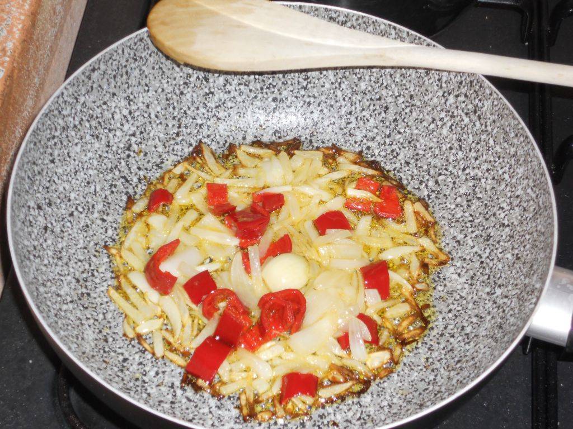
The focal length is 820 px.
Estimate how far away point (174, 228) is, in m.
0.462
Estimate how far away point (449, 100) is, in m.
0.482
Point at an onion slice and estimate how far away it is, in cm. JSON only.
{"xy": [358, 338], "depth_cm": 42.5}
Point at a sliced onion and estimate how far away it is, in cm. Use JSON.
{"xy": [242, 283], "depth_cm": 44.0}
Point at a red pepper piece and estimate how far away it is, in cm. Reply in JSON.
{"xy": [156, 273], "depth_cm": 44.1}
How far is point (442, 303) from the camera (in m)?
0.452
